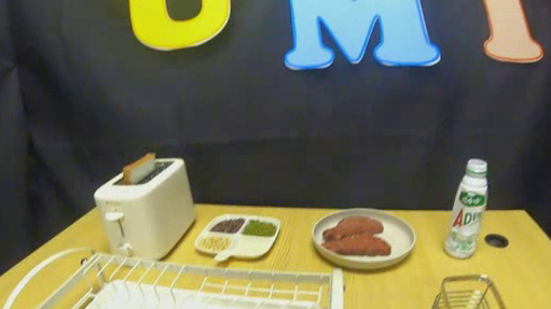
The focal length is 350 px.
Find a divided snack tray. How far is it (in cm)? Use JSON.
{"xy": [237, 236], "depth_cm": 71.9}
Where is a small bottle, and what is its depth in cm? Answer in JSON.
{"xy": [468, 210], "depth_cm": 49.1}
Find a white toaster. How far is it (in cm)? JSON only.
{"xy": [145, 212], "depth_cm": 62.0}
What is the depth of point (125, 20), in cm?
80.8
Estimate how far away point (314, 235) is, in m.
0.677
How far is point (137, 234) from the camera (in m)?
0.628
